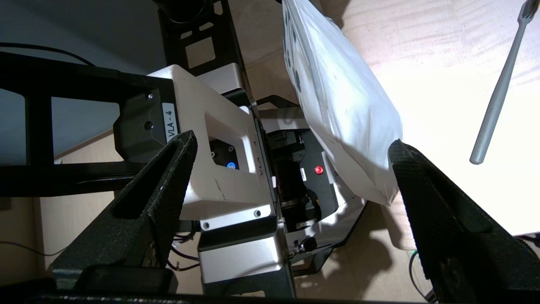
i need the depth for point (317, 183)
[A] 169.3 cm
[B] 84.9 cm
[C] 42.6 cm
[B]
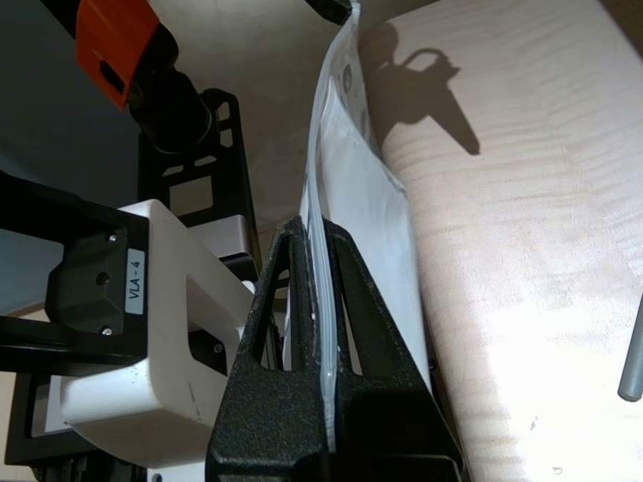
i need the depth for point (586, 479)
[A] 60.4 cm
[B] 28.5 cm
[B]
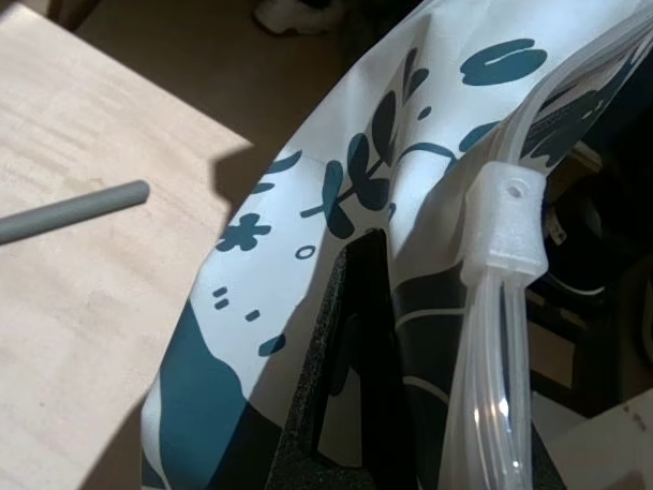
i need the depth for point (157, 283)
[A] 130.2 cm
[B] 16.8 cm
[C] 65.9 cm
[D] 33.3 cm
[D]
